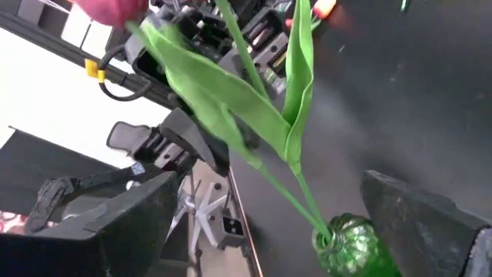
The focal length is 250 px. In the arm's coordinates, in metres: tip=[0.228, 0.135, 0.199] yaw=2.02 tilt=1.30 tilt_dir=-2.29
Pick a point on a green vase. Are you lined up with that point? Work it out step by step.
Green vase: pixel (349, 248)
Spot straight below the gripper: (479, 264)
Error right in the image: about -0.074 m
Error up in the image: about 0.020 m
Image right, in the arm's axes = (cos(yaw), sin(yaw)) = (cos(2.02), sin(2.02)) = (-0.434, 0.901)
Image up, in the arm's axes = (-sin(yaw), cos(yaw)) = (-0.901, -0.434)
Move = error right * image right + error up * image up = -0.074 * (-0.434, 0.901) + 0.020 * (-0.901, -0.434) = (0.014, -0.075) m
New position = tip + move = (0.228, 0.135) + (0.014, -0.075) = (0.242, 0.060) m
Distance to move = sqrt(0.014^2 + (-0.075)^2) = 0.076 m
Lined up (within 0.02 m)? 0.076 >= 0.02, so no
